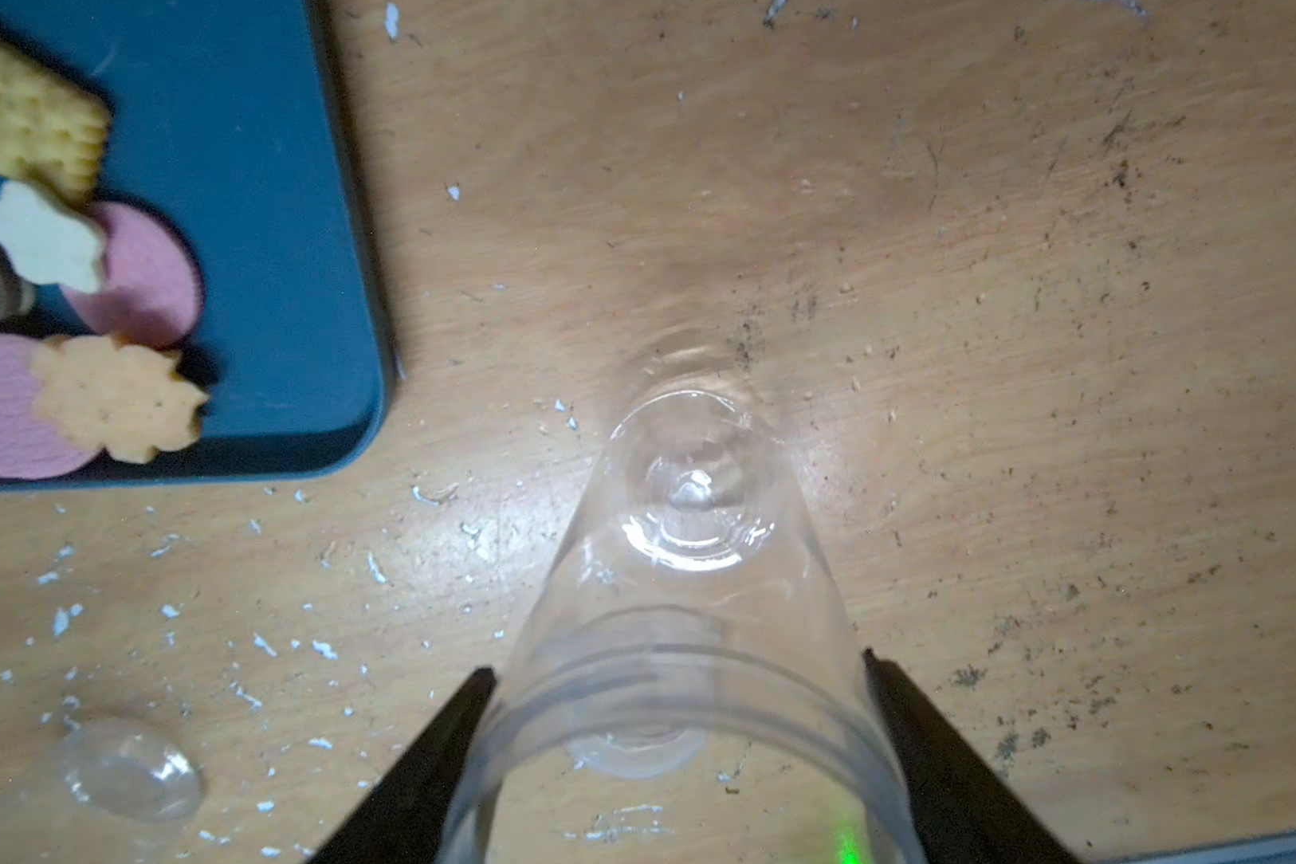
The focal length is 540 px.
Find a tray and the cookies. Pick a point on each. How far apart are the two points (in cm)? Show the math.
Tray: pixel (270, 162), depth ~ 16.2 cm
Cookies: pixel (115, 403), depth ~ 17.1 cm
Difference across the image ~ 8.8 cm
Depth difference = 17.1 - 16.2 = 0.9 cm
Straight-line distance = sqrt(difference across the image**2 + depth difference**2) = sqrt(8.8**2 + 0.9**2) = 8.8 cm
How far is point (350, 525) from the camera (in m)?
0.204
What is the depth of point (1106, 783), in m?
0.245
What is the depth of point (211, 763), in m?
0.241
